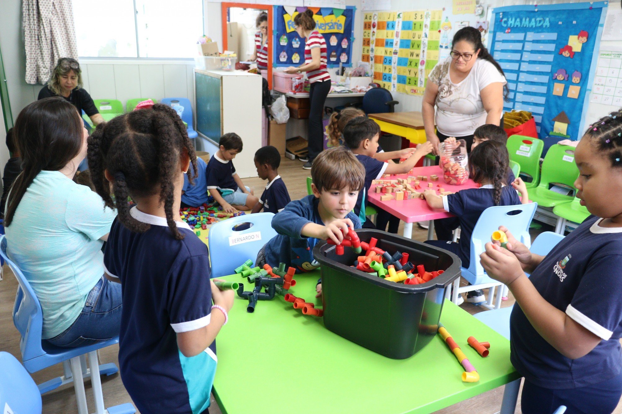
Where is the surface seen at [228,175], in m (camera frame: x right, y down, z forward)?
(-0.61, -0.23, 3.51)

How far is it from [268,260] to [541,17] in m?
3.68

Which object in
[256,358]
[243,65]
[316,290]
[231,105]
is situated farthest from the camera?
[243,65]

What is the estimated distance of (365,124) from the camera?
2746 mm

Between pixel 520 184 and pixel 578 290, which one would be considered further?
pixel 520 184

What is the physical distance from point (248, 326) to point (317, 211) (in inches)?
21.2

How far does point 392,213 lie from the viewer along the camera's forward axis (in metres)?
2.39

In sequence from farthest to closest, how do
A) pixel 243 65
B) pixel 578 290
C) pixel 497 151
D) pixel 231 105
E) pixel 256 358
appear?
pixel 243 65
pixel 231 105
pixel 497 151
pixel 256 358
pixel 578 290

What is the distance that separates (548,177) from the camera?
3519 mm

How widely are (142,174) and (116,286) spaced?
0.86m

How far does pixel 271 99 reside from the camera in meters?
5.98

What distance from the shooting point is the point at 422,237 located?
3.67m

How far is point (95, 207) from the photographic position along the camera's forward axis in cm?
152

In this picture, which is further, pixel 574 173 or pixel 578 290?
pixel 574 173

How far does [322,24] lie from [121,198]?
5.91 m

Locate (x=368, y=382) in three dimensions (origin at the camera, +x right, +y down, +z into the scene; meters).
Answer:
(0.13, 0.39, 1.04)

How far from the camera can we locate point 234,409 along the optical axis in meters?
0.96

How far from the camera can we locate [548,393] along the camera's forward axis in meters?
1.07

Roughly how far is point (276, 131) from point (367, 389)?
522 cm

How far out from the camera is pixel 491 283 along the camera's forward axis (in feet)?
7.63

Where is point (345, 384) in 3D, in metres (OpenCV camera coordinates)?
(0.08, 0.39, 1.03)

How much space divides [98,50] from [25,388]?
522 cm

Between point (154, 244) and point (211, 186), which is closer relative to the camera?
point (154, 244)
